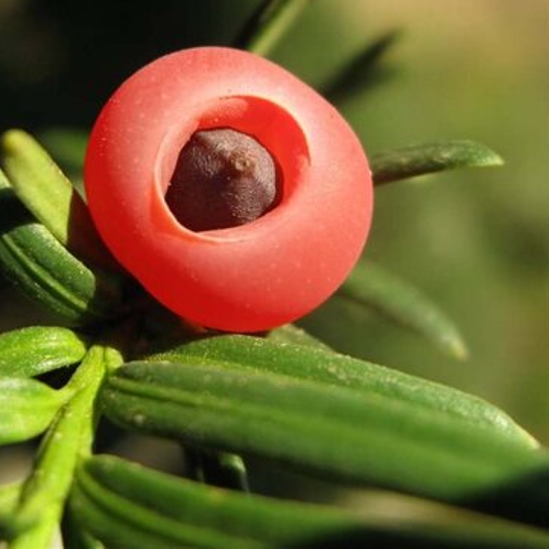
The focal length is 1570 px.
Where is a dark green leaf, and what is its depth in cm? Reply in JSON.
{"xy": [345, 377], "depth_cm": 5.4}
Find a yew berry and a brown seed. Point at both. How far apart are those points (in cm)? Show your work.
Yew berry: pixel (228, 187), depth ≈ 5.6 cm
Brown seed: pixel (222, 181), depth ≈ 5.6 cm
Difference in the image plane ≈ 0.0 cm
Depth difference = 5.6 - 5.6 = 0.0 cm
Distance = sqrt(difference in the image plane^2 + depth difference^2) = sqrt(0.0^2 + 0.0^2) = 0.0 cm
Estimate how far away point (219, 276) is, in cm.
5.4
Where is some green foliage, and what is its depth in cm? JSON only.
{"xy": [26, 242], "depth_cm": 5.7}
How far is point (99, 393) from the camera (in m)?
0.057
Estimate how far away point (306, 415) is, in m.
0.050
